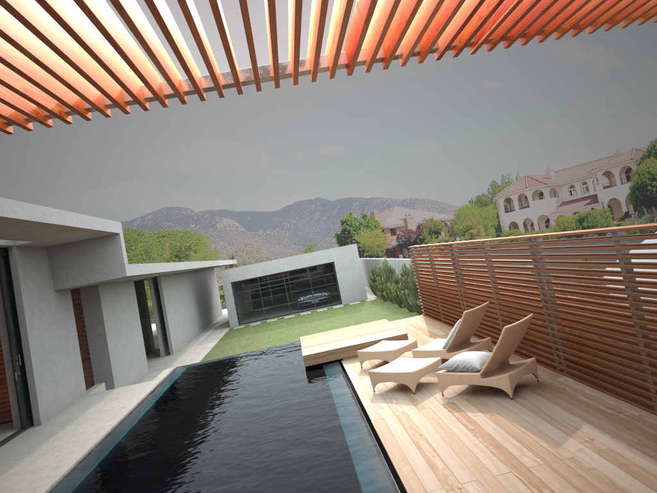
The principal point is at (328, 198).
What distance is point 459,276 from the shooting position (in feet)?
34.9

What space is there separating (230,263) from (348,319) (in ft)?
44.2

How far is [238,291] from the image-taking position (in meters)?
27.6

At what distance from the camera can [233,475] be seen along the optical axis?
5824 millimetres

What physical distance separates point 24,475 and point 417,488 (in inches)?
214

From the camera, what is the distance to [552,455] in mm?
4792

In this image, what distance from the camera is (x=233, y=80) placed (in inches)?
129

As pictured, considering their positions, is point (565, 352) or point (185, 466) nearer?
point (185, 466)

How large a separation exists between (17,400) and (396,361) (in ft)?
22.8

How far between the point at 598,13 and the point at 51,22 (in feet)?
9.39

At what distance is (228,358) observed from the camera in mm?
13567

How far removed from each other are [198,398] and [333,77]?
7938mm

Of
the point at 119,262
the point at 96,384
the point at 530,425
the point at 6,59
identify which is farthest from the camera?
the point at 96,384

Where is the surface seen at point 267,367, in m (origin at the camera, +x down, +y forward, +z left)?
(3.39, 11.40, 1.23)

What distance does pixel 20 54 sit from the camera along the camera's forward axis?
8.10 feet

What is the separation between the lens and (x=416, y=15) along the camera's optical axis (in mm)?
2971

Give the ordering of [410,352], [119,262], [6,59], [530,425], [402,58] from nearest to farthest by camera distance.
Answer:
[6,59] → [402,58] → [530,425] → [410,352] → [119,262]

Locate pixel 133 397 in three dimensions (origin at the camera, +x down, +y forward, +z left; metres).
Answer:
(3.87, 11.07, 3.80)

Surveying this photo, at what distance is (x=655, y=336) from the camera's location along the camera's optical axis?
17.0 feet

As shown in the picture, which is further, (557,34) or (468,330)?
(468,330)

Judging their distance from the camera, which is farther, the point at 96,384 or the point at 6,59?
the point at 96,384

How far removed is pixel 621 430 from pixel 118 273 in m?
9.85

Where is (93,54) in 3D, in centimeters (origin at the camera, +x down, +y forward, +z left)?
(-62, 242, 100)
